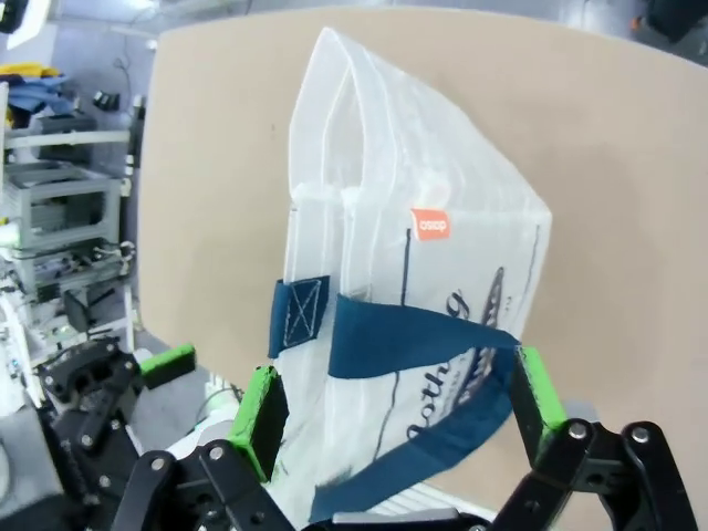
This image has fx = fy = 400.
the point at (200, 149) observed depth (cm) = 64.1
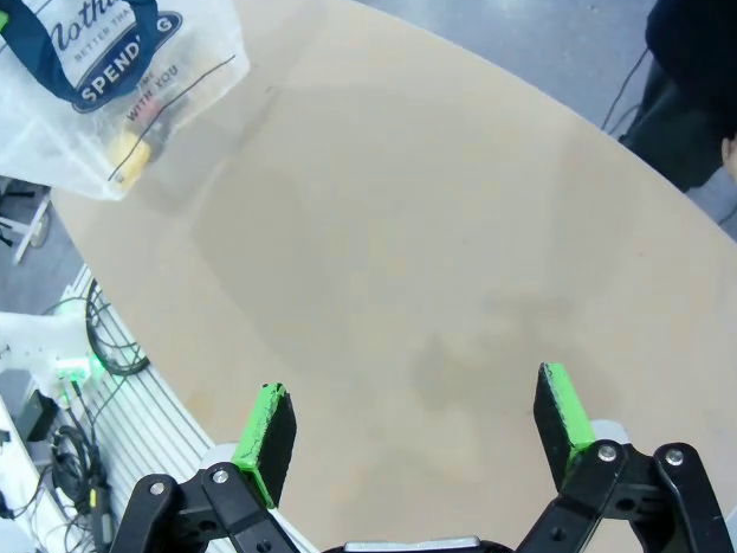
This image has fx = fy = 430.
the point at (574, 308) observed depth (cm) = 31.7
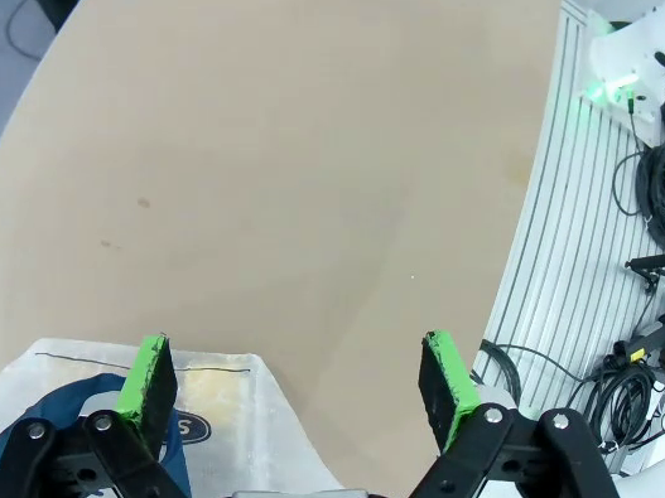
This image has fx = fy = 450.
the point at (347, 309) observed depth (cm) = 47.1
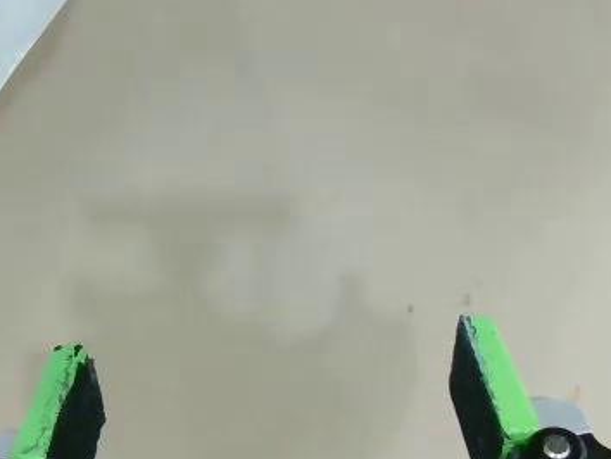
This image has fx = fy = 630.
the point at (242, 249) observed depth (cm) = 25.6
